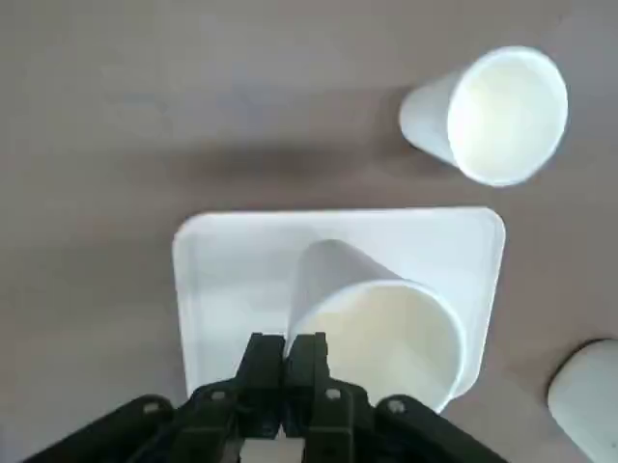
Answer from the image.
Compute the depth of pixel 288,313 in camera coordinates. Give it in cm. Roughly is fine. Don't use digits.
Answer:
Thirty-five centimetres
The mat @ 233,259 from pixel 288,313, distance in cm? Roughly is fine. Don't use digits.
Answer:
Seven centimetres
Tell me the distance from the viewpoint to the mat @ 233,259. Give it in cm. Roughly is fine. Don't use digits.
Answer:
Thirty-three centimetres
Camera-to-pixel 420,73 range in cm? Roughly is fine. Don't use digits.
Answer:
Thirty-one centimetres
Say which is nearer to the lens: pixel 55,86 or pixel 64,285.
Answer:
Pixel 55,86
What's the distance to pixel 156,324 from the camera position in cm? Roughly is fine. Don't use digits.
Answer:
Thirty-three centimetres
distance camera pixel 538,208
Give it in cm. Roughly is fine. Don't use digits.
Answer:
Thirty-seven centimetres
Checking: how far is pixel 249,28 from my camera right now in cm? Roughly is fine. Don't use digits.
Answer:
Twenty-eight centimetres
